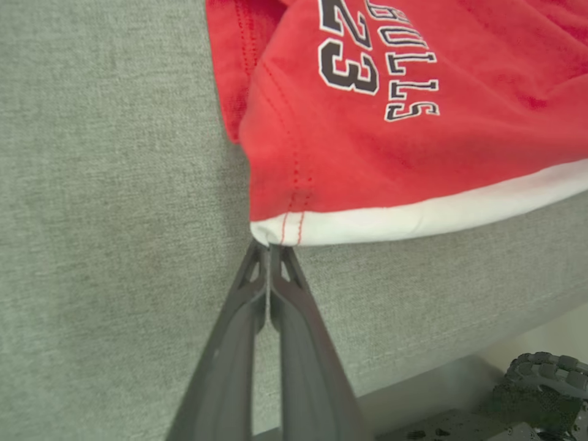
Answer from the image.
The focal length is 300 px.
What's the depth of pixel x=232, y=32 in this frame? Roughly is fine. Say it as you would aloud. One hundred ten millimetres.
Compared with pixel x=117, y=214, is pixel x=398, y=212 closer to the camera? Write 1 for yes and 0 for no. 0
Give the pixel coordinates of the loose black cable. Loose black cable not visible.
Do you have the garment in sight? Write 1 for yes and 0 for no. 1
